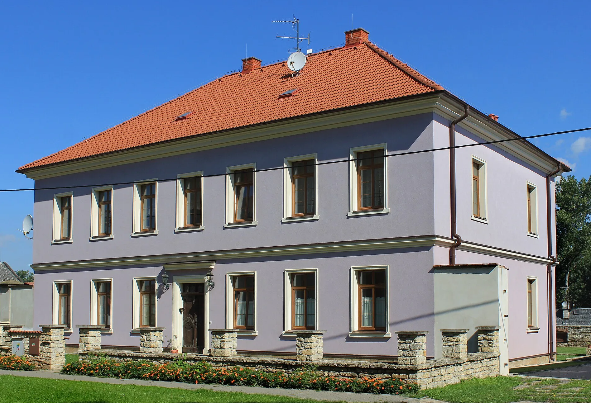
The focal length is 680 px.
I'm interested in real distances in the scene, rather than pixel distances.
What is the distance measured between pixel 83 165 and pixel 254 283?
948 centimetres

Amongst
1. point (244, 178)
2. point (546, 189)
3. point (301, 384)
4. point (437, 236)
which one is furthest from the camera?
point (546, 189)

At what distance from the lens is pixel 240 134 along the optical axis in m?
21.9

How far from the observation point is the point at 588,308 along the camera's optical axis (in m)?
56.8

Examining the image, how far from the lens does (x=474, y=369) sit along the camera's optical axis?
1547cm

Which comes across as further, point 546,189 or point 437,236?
point 546,189

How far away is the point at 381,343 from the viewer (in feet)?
60.0

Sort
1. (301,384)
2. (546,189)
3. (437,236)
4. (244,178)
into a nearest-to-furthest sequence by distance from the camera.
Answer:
(301,384), (437,236), (244,178), (546,189)

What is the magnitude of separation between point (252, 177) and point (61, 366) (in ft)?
26.5

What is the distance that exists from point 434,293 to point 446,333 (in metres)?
2.38

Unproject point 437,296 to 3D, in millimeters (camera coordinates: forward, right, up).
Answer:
(17667, 3694, -2469)

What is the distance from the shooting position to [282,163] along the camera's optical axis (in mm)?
21013

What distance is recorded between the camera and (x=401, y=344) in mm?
14130

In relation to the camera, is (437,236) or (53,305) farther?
(53,305)

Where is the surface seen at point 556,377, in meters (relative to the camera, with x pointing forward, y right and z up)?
(16.83, 6.49, -4.38)

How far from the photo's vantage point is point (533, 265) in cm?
2417

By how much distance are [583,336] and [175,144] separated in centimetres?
3824

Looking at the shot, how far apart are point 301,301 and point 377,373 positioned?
641 cm

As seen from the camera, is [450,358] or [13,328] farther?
[13,328]

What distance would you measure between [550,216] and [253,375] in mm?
15907

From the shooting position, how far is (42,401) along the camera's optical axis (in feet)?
42.7

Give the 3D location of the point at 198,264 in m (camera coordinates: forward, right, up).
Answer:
(22.50, -3.21, -2.08)

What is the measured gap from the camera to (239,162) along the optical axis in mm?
22098
